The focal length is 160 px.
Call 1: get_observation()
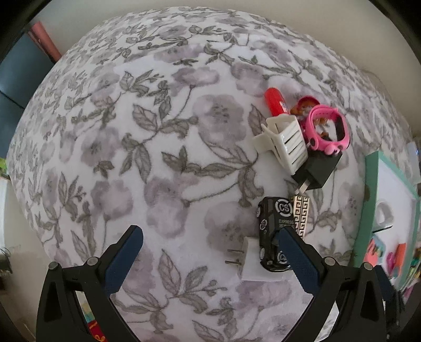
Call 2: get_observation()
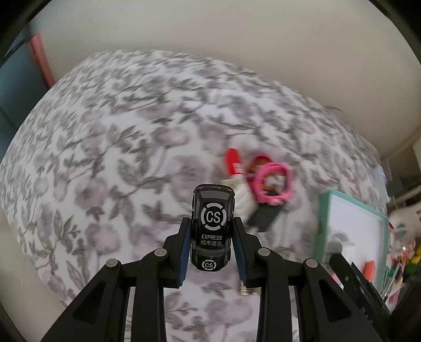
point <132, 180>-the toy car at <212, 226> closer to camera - the toy car at <212, 226>
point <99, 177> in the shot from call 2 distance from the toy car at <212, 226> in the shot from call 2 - 8.4 in
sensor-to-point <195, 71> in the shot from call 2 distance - 13.4 in
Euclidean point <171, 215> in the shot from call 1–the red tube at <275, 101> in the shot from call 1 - 6.5 in
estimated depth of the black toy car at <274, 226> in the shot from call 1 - 4.7 in
